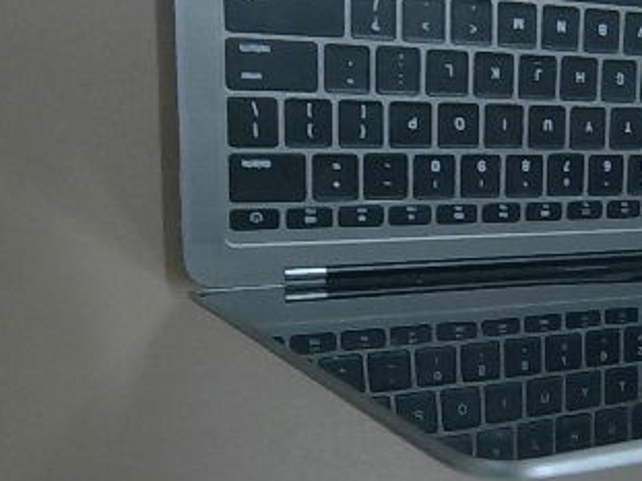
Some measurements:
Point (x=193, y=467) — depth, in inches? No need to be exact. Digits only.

13

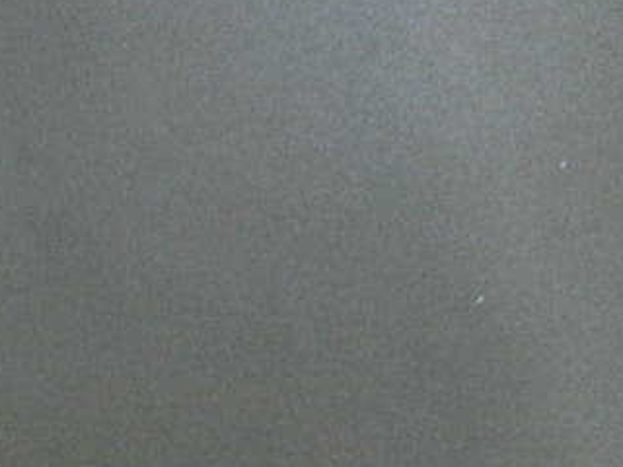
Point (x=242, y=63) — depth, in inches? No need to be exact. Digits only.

9

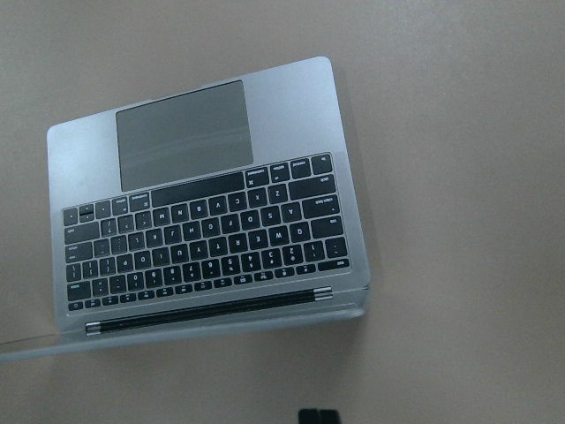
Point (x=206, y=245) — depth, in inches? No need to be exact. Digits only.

15

